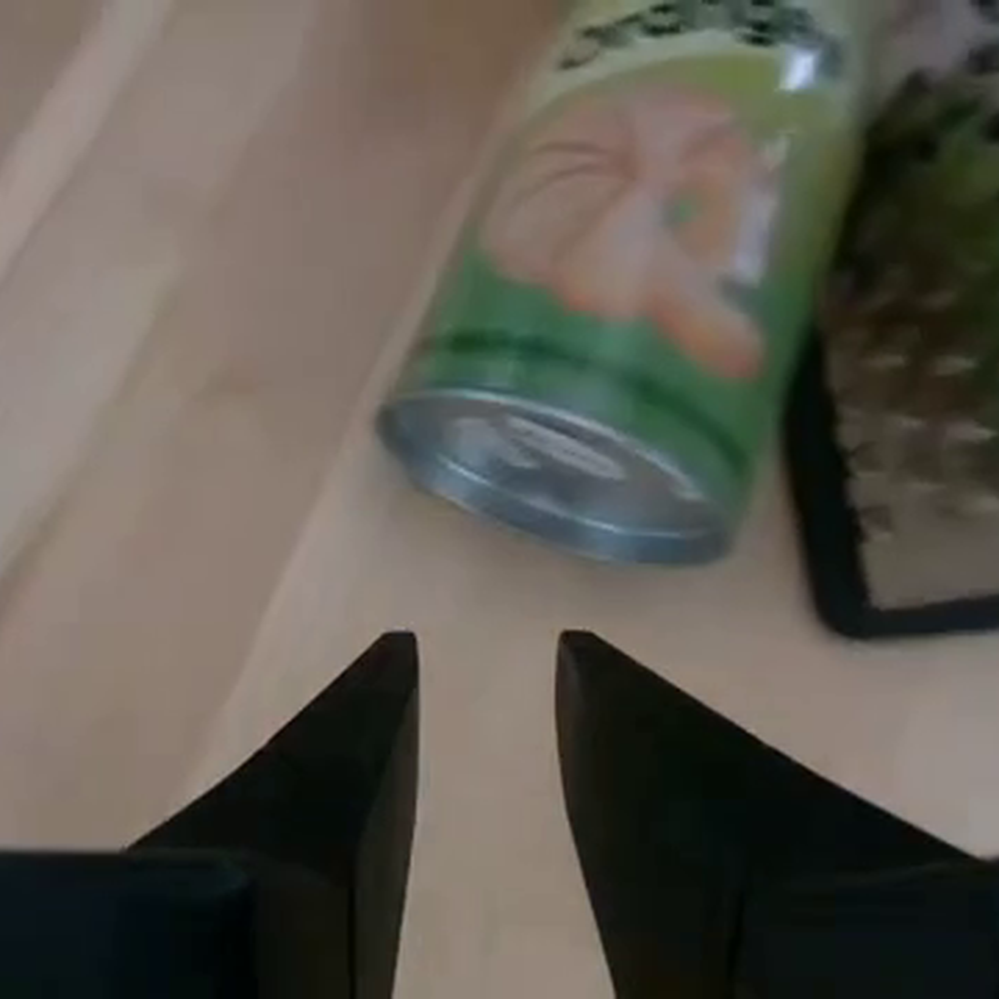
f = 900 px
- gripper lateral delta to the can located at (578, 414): 1.7cm to the right.
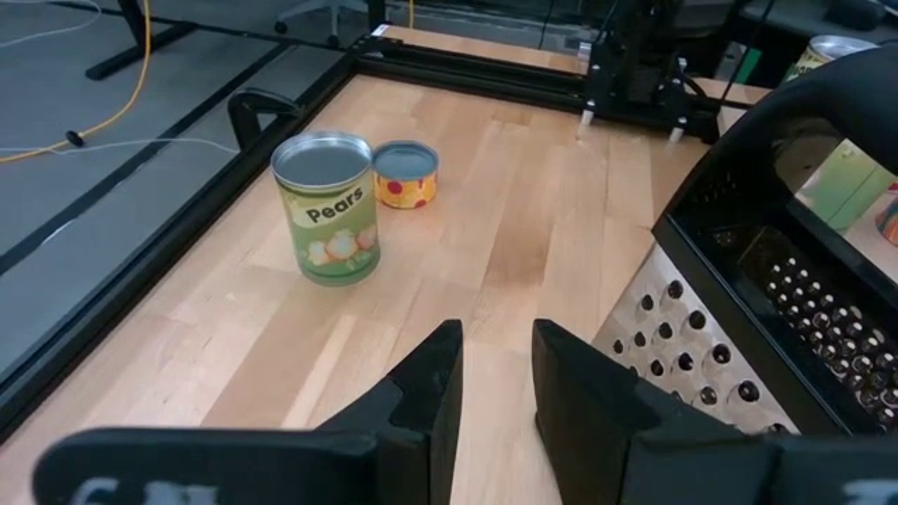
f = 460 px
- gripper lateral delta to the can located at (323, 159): 10.0cm to the left.
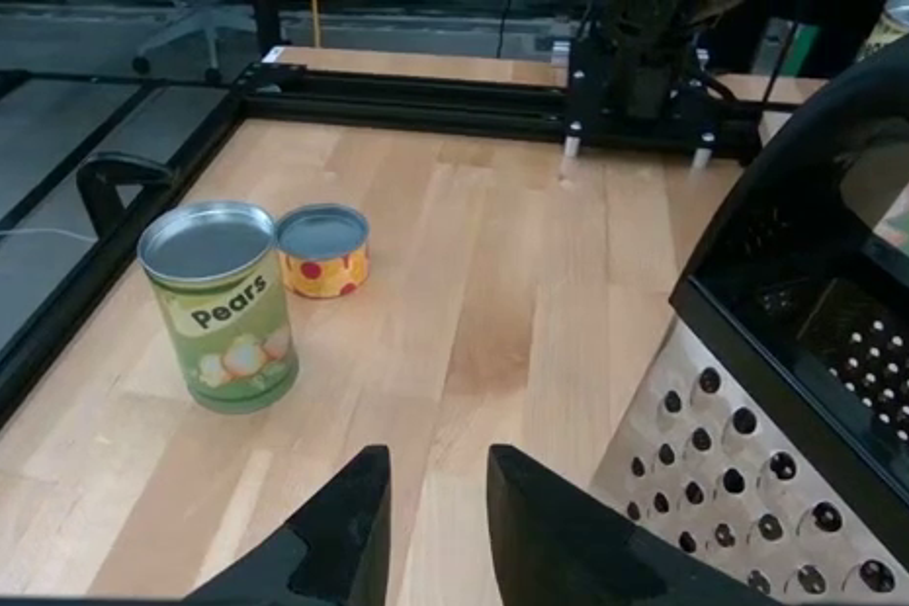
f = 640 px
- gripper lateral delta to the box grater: 7.9cm to the right.
